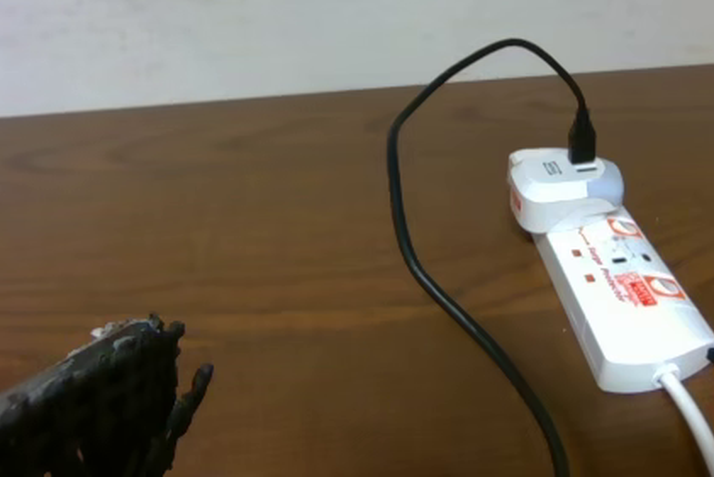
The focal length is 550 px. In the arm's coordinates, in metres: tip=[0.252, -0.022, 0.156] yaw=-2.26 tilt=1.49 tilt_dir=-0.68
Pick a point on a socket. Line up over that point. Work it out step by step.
Socket: pixel (628, 301)
Spot straight below the gripper: below the image
Error right in the image ≈ 0.093 m
Error up in the image ≈ 0.159 m
Image right, in the arm's axes = (cos(yaw), sin(yaw)) = (cos(-2.26), sin(-2.26)) = (-0.636, -0.772)
Image up, in the arm's axes = (-sin(yaw), cos(yaw)) = (0.772, -0.636)
Move = error right * image right + error up * image up = 0.093 * (-0.636, -0.772) + 0.159 * (0.772, -0.636) = (0.064, -0.173) m
Target = tip + move = (0.252, -0.022) + (0.064, -0.173) = (0.316, -0.195) m
Distance to move = sqrt(0.064^2 + (-0.173)^2) = 0.184 m
Lined up before moving (within 0.02 m)? 0.184 >= 0.02, so no
